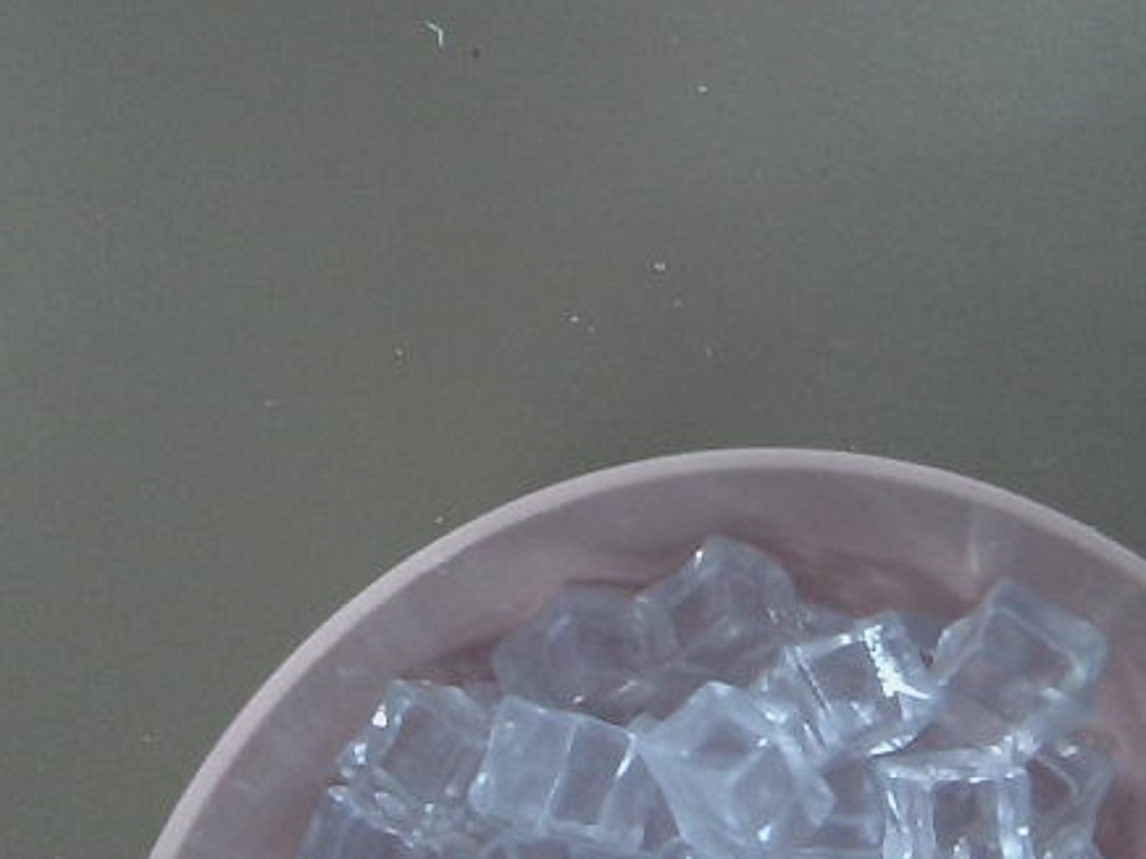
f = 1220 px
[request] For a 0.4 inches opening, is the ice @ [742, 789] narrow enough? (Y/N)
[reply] N
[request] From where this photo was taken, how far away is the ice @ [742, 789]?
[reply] 8.2 inches
